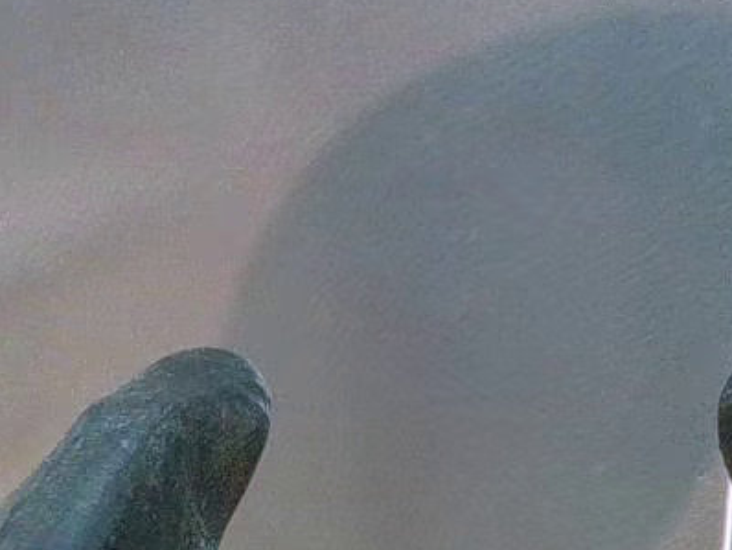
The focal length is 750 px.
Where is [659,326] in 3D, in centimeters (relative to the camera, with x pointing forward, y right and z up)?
(18.6, 7.5, -1.3)

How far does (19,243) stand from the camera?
9.64 inches

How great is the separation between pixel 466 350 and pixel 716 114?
88 mm

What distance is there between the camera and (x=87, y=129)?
21.8 cm

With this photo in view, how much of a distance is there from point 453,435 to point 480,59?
107mm

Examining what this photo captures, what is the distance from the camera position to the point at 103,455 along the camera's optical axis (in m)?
0.069

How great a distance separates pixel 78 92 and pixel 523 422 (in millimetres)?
153

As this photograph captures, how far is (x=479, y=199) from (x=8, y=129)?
13.8 centimetres

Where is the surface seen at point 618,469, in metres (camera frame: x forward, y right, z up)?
(0.206, 0.072, -0.056)

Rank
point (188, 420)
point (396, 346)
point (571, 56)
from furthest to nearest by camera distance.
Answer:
point (396, 346) → point (571, 56) → point (188, 420)

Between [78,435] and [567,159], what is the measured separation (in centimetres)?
13.6

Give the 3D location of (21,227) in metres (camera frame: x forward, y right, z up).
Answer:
(0.242, -0.105, 0.014)

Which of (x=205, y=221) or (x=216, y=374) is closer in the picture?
(x=216, y=374)

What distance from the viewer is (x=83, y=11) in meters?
0.204

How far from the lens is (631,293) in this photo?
185mm

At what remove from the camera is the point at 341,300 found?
214 millimetres

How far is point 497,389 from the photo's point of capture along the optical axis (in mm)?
209

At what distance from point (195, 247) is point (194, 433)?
0.147 meters

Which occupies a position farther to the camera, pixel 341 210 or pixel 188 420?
pixel 341 210

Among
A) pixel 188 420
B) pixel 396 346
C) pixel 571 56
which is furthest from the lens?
pixel 396 346

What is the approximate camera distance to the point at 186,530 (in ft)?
0.252

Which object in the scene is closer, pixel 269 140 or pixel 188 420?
pixel 188 420

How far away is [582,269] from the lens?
18.8 cm
